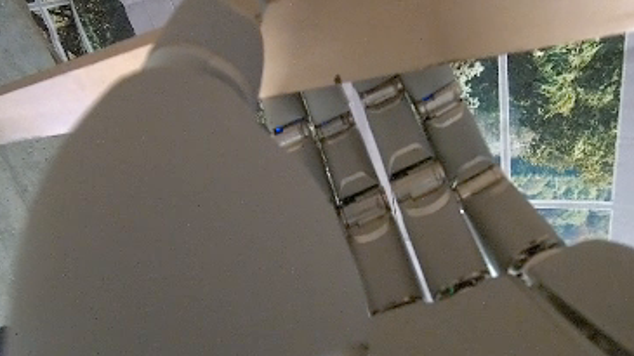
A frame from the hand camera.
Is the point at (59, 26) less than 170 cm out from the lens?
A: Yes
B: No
A: Yes
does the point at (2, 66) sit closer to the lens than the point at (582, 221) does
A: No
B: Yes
A: No
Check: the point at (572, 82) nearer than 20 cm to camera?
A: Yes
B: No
B: No
